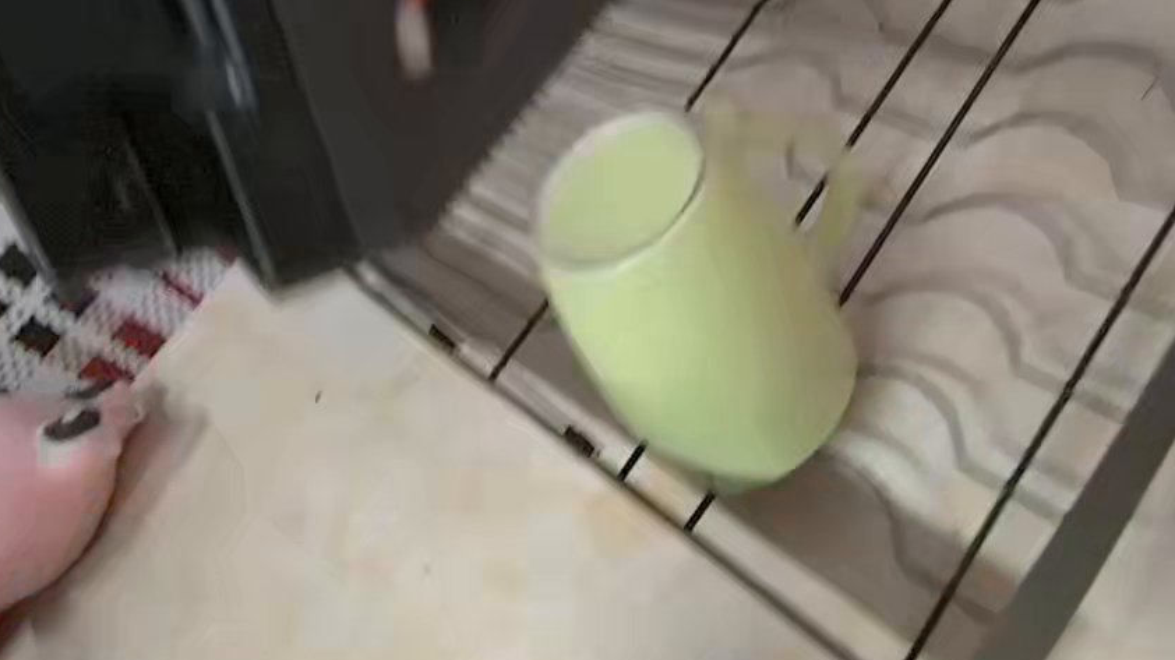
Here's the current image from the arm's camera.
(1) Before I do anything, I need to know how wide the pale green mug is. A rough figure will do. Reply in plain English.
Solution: Roughly 9cm.
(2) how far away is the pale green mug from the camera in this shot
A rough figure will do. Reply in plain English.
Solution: I'd estimate 26cm.
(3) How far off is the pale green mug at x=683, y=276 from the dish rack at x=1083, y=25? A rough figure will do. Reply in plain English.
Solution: My estimate is 21cm.
